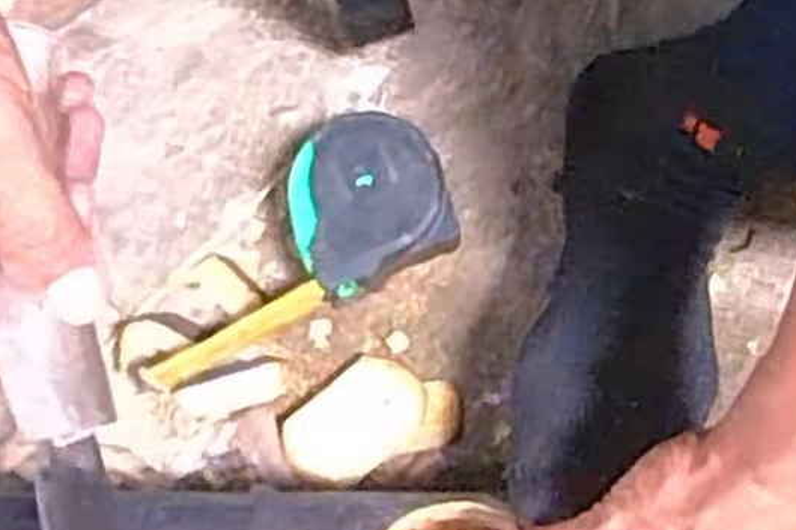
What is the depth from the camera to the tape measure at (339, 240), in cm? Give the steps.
Edges: (141, 373), (454, 208)
Real size across the line of sight ≈ 17.4 cm
Apparent size = √((454 − 141)² + (373 − 208)²) = 354 px
Focal length ≈ 1150 px
Depth = focal length × real size ÷ apparent size = 1150 × 17.4 ÷ 354 = 56.5 cm
